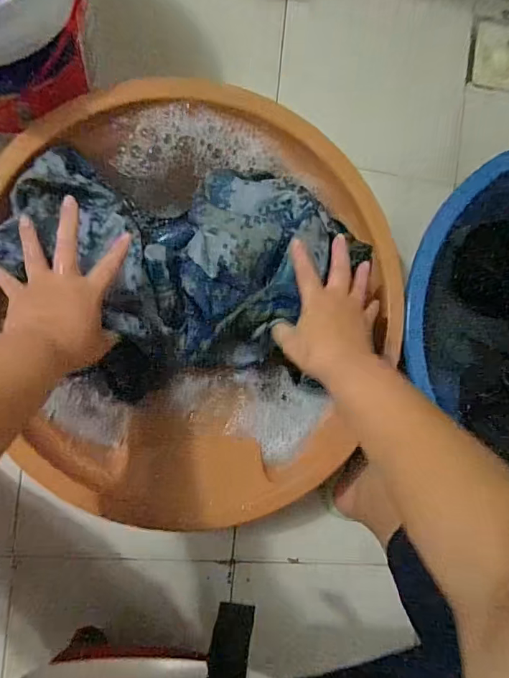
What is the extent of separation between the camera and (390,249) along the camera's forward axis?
1.878 ft

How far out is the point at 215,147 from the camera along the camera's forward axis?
1.853ft

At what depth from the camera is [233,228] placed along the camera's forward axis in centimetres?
51.2

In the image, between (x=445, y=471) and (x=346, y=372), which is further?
(x=346, y=372)

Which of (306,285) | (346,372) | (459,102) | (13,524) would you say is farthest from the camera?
(459,102)

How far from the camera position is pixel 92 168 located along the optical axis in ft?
1.705

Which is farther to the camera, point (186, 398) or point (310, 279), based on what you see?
point (186, 398)

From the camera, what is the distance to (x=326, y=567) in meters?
0.694

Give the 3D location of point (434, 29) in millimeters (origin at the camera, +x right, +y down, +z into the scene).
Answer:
(287, -493, 791)

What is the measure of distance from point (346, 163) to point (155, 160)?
0.727 feet

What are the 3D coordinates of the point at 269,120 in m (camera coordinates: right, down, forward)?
(0.017, -0.251, 0.556)

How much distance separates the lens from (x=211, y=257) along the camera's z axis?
51.3cm

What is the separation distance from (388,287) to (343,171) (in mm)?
146

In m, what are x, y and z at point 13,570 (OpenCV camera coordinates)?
(-0.334, 0.321, 0.624)

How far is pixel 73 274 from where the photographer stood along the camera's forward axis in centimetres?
41.5

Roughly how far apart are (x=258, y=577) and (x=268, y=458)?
0.765 ft

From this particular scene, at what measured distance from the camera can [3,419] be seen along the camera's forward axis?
30.3 cm

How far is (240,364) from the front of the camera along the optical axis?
55.7 centimetres

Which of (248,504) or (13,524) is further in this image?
(13,524)

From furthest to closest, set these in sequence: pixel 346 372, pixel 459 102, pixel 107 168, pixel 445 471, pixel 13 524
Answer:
1. pixel 459 102
2. pixel 13 524
3. pixel 107 168
4. pixel 346 372
5. pixel 445 471

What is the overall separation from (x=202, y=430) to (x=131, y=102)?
375 millimetres

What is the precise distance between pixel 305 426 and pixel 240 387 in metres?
0.097

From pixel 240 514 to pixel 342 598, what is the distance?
28.1 centimetres
